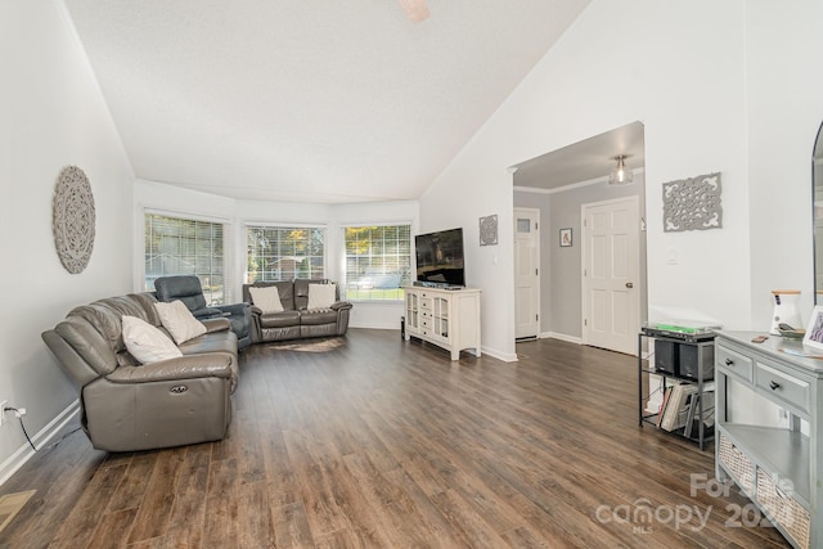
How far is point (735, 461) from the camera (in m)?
1.790
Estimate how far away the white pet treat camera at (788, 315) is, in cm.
187.4
